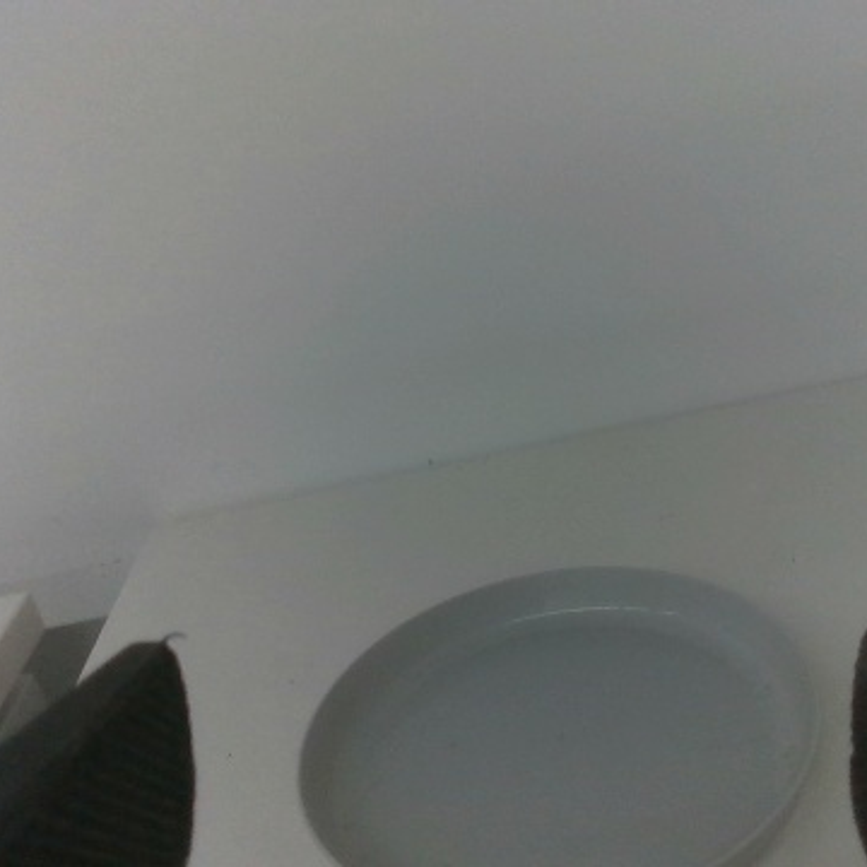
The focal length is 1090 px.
Query: How far left/right must the TCP travel to sit in line with the grey bowl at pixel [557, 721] (inches)? Digits only. Count left as positive.
Result: -1
Query: What is the forward (approach-axis) distance from the jaw tips to the grey bowl (inches)? Digits only.
Result: 10
